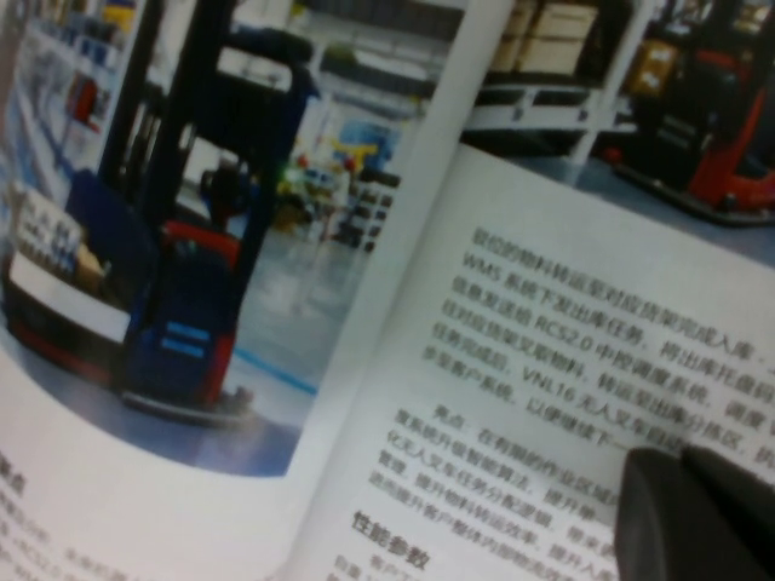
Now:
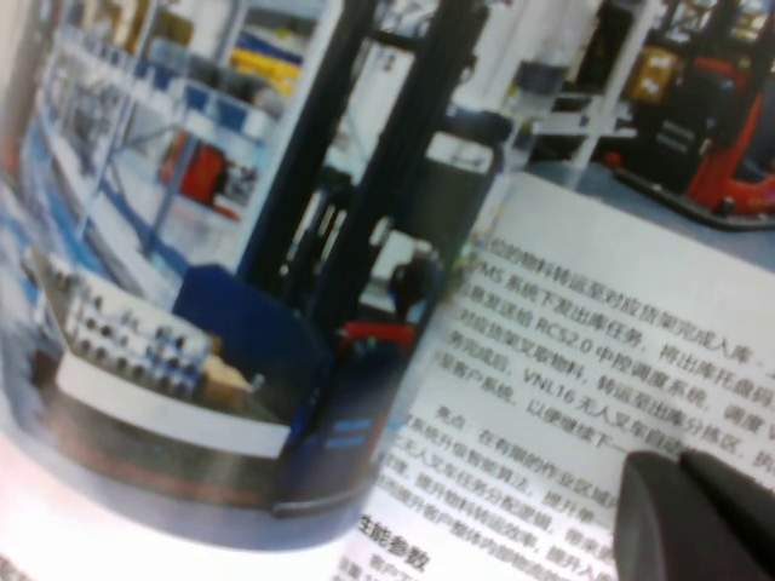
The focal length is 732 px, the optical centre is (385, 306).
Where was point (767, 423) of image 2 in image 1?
[768, 419]
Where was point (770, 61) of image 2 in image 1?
[772, 54]
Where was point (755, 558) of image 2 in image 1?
on the gripper
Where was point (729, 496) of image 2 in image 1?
on the gripper
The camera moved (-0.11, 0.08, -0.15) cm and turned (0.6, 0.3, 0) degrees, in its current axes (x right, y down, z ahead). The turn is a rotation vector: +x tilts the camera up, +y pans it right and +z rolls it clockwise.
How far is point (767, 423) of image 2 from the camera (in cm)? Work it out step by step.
Match in image 1: (768, 419)
Lens distortion: small
Without the rotation = (768, 419) rotated by (-0.6, -0.3, 0) degrees = (764, 427)
Shift in y = 427 − 423 = 4 px, too small to triangulate
Depth ≈ 11.8 cm
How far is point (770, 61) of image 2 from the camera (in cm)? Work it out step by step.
Match in image 1: (772, 54)
Lens distortion: small
Without the rotation = (772, 54) rotated by (-0.6, -0.3, 0) degrees = (766, 63)
Shift in x = 766 − 770 = -4 px, too small to triangulate
Depth ≈ 11.5 cm
